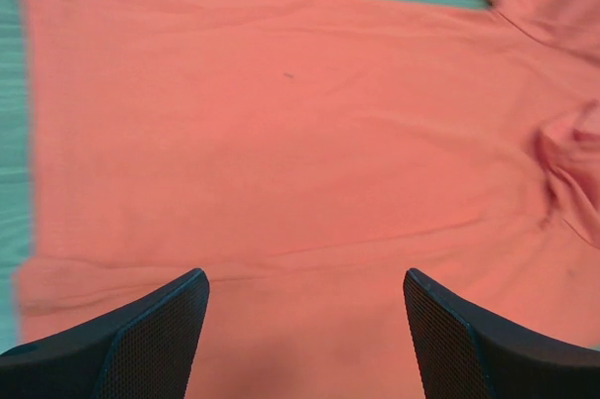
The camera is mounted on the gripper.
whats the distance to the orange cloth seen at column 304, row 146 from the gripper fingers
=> My estimate: 155 mm.
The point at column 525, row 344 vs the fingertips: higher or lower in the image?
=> The point at column 525, row 344 is lower in the image.
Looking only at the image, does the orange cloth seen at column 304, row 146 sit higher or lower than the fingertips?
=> In the image, the orange cloth seen at column 304, row 146 appears higher than the fingertips.
